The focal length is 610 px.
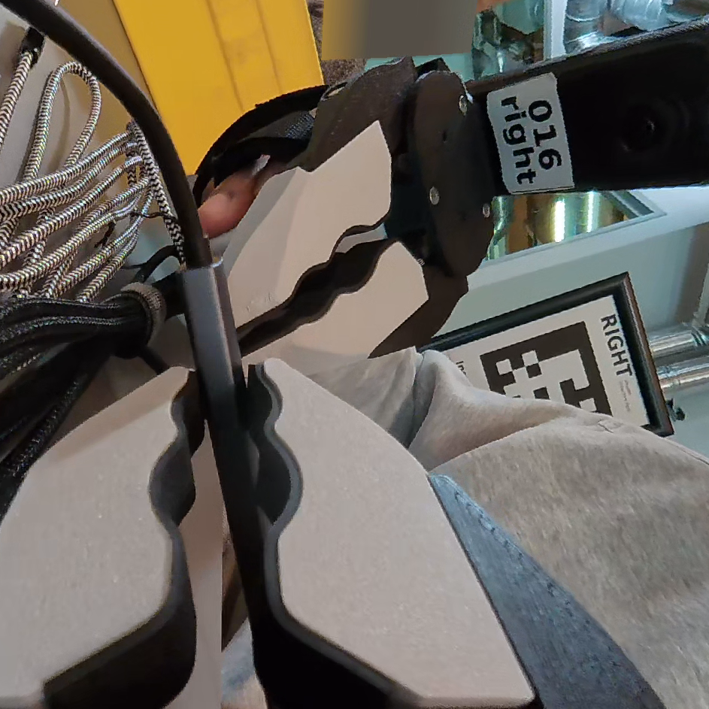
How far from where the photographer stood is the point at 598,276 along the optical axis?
336.5 cm

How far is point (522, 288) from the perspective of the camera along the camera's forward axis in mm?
3323

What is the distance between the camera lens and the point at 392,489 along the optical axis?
0.303 ft

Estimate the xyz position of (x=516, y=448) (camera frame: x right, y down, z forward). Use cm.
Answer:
(9.9, 6.4, 41.4)

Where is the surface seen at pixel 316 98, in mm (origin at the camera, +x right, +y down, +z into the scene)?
(-18, -94, 241)

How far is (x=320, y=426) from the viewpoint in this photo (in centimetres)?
10.5

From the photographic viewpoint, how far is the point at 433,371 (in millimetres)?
504

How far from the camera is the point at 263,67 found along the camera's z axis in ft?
1.22

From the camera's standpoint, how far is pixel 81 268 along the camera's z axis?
6.95 inches

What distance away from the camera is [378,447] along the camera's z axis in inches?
3.99

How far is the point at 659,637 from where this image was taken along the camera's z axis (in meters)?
0.32

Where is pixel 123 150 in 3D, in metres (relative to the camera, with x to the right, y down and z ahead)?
(-0.085, -0.073, 0.217)
